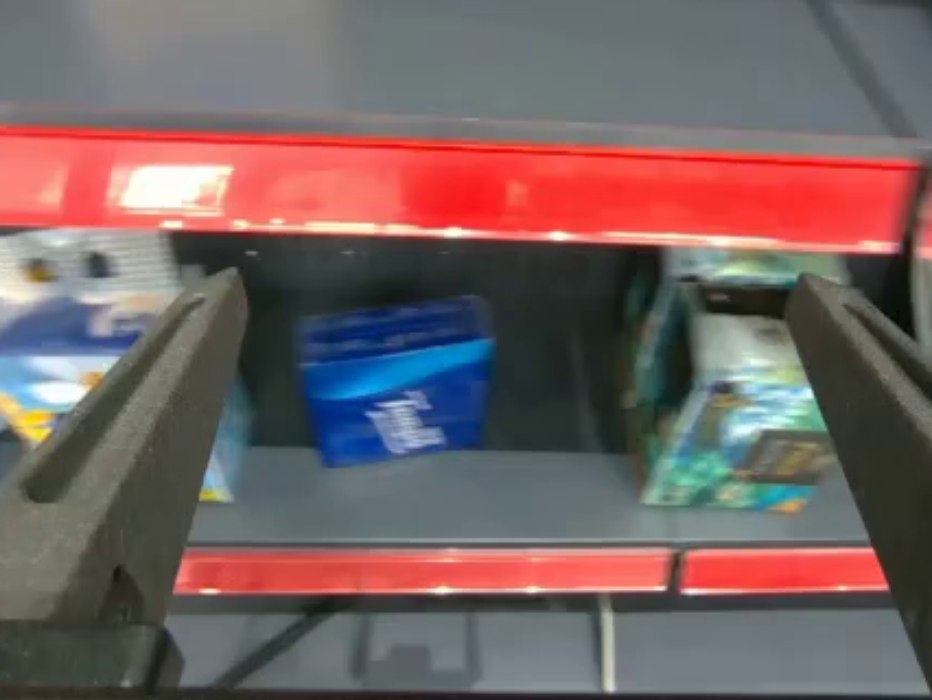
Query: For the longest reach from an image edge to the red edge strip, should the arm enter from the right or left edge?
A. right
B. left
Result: B
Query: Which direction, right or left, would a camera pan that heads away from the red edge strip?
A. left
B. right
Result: A
